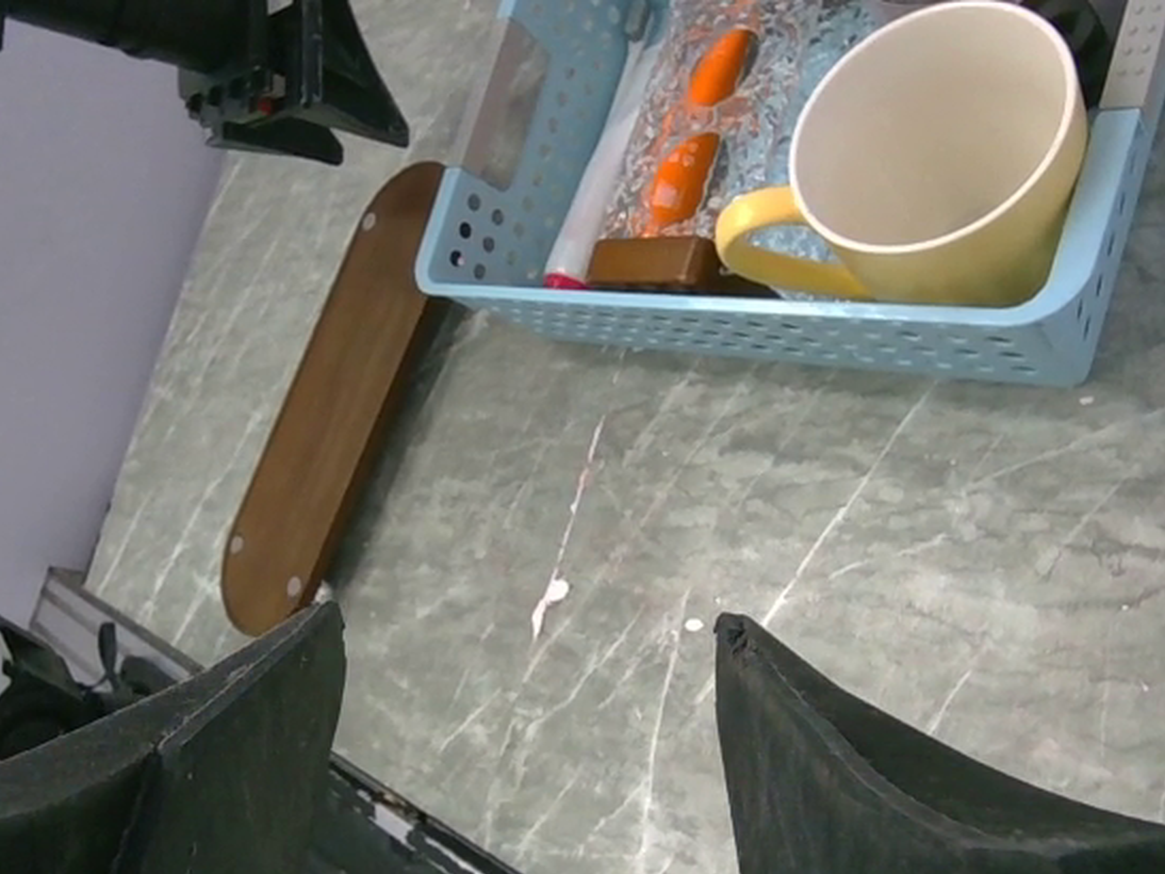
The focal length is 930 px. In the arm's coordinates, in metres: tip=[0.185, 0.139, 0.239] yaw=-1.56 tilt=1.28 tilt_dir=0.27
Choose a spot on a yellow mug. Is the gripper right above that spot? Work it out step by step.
Yellow mug: at (940, 133)
Spot straight below the gripper: (979, 722)
Offset right in the picture: about 0.031 m (as if seen from straight overhead; perspective puts the point's pixel left of the landing spot)
Offset up in the picture: about 0.188 m
Picture right, in the arm's axes = (cos(yaw), sin(yaw)) = (cos(-1.56), sin(-1.56)) = (0.011, -1.000)
Picture up, in the arm's axes = (-sin(yaw), cos(yaw)) = (1.000, 0.011)
Move = offset right * picture right + offset up * picture up = 0.031 * (0.011, -1.000) + 0.188 * (1.000, 0.011) = (0.188, -0.029) m
Goal = tip + move = (0.185, 0.139) + (0.188, -0.029) = (0.373, 0.110) m
Length of the move = sqrt(0.188^2 + (-0.029)^2) = 0.190 m
Lined up (within 0.02 m)? 0.190 >= 0.02, so no
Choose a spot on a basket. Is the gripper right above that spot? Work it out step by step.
Basket: at (552, 75)
Spot straight below the gripper: (979, 722)
Offset right in the picture: about -0.150 m
Offset up in the picture: about 0.328 m
Picture right, in the arm's axes = (cos(yaw), sin(yaw)) = (cos(-1.56), sin(-1.56)) = (0.011, -1.000)
Picture up, in the arm's axes = (-sin(yaw), cos(yaw)) = (1.000, 0.011)
Move = offset right * picture right + offset up * picture up = -0.150 * (0.011, -1.000) + 0.328 * (1.000, 0.011) = (0.326, 0.154) m
Goal = tip + move = (0.185, 0.139) + (0.326, 0.154) = (0.511, 0.293) m
Length of the move = sqrt(0.326^2 + 0.154^2) = 0.361 m
Lined up (within 0.02 m)? 0.361 >= 0.02, so no
